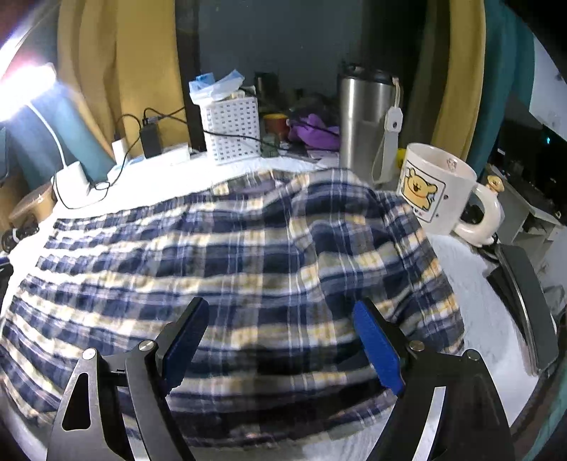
Measured from the camera, the point at (254,333) is 126 mm away.
The distance from the camera to the point at (424,186) comes out to 192 mm.
Seen from the camera, the point at (269,215) lies at a depth of 183 mm.
